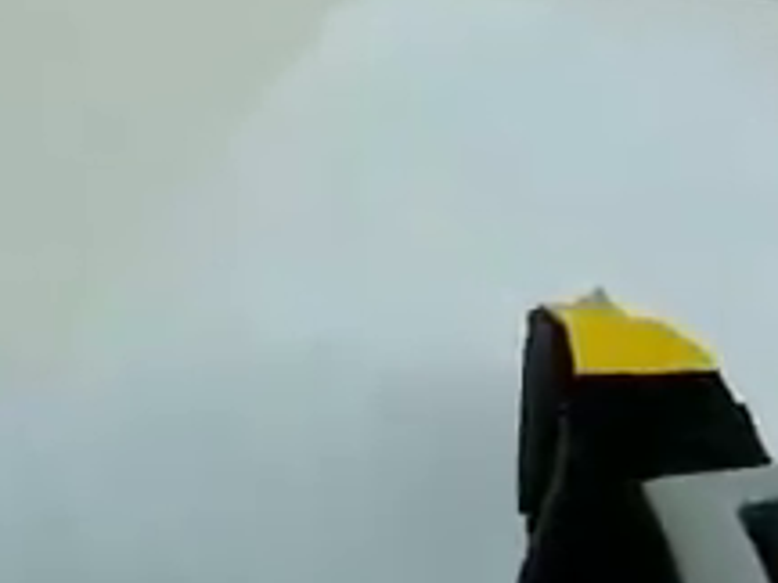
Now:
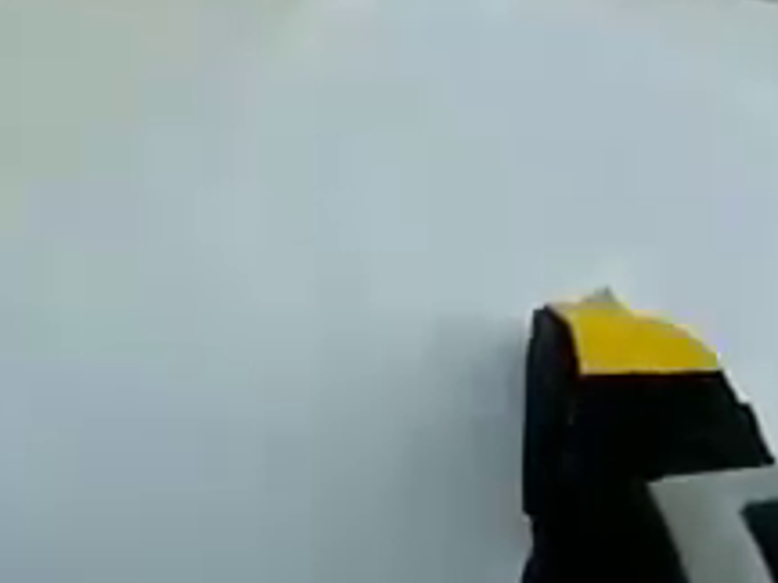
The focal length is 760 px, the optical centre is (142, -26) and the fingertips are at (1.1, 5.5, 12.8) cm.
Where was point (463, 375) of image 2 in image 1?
[464, 387]
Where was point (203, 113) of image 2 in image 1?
[215, 157]
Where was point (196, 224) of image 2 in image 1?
[208, 263]
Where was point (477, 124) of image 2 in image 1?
[477, 148]
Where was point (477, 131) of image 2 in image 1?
[477, 155]
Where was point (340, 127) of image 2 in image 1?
[345, 162]
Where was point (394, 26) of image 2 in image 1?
[397, 59]
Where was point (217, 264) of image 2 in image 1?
[229, 299]
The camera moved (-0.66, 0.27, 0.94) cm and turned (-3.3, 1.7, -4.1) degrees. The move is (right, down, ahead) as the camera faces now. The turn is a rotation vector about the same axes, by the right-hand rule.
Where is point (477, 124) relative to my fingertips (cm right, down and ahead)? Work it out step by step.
Match in image 1: (477, 148)
Lens distortion: significant, but it mostly cancels in the depth
Corrected for the turn = (477, 148) rotated by (3.3, -1.7, 4.1) degrees = (435, 123)
Parallax in x = 435 - 477 = -42 px
Pixels from centre = 435 - 142 = 293 px
Depth = (focal length · move right - pixels from centre · move ahead) / parallax = (760 · (-0.66) - 293 · 0.94) / (-42) = (-501.6 - 275.42) / (-42) = -777.02 / (-42) = 18.5 cm
Right of the camera ≈ 8.9 cm
Down from the camera ≈ 4.0 cm
From the fingertips = (right, down, depth) - fingertips = (8.9, 4.0, 18.5) - (1.1, 5.5, 12.8) = (7.8, -1.5, 5.7) cm
Between the fingers? no
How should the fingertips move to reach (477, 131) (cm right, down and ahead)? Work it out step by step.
Match in image 1: (477, 155)
Lens distortion: significant, but it mostly cancels in the depth
Corrected for the turn = (477, 155) rotated by (3.3, -1.7, 4.1) degrees = (435, 129)
Parallax in x = 435 - 477 = -42 px
Pixels from centre = 435 - 142 = 293 px
Depth = (focal length · move right - pixels from centre · move ahead) / parallax = (760 · (-0.66) - 293 · 0.94) / (-42) = (-501.6 - 275.42) / (-42) = -777.02 / (-42) = 18.5 cm
Right of the camera ≈ 8.9 cm
Down from the camera ≈ 4.2 cm
From the fingertips = (right, down, depth) - fingertips = (8.9, 4.2, 18.5) - (1.1, 5.5, 12.8) = (7.8, -1.3, 5.7) cm
Between the fingers? no
